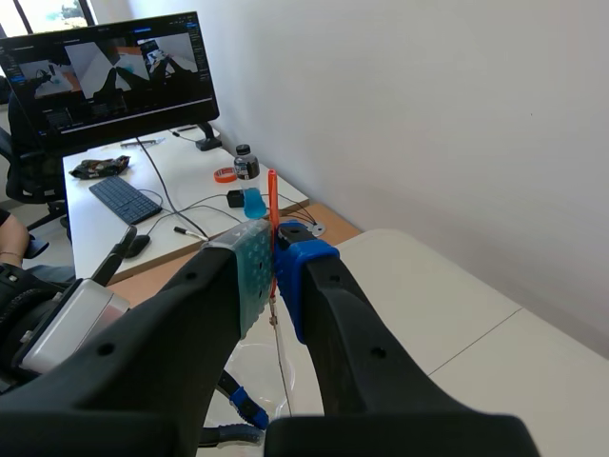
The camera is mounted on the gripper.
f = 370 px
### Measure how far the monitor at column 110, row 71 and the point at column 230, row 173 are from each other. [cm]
51.5cm

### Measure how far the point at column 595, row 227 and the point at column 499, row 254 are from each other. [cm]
18.3cm

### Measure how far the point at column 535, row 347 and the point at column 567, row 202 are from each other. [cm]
23.5cm

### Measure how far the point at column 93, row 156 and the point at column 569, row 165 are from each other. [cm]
176.8cm

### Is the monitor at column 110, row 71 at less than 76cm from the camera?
nope

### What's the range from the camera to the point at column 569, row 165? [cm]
53.4cm

